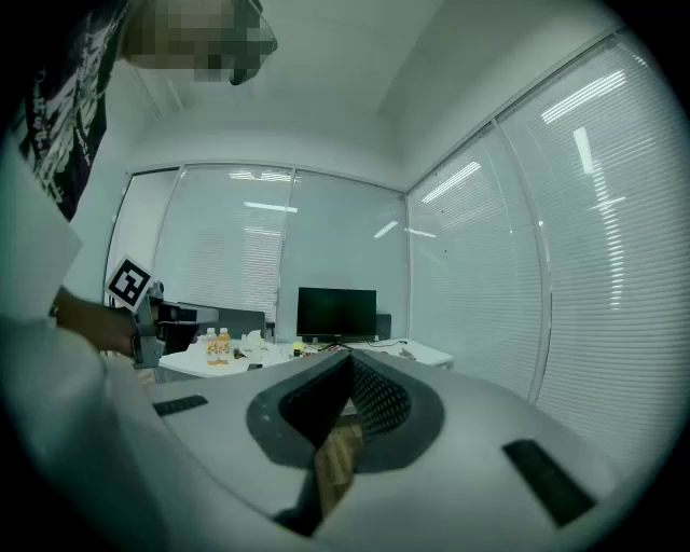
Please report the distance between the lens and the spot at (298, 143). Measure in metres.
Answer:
1.488 m.
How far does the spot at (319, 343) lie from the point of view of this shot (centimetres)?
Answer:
126.5 cm.
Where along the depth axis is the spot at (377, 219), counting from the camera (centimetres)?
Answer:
162.0 cm.
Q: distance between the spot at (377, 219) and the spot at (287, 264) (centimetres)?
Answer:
99.6 cm.
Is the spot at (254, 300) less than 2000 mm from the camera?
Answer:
Yes.
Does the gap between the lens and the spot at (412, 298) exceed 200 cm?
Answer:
No.
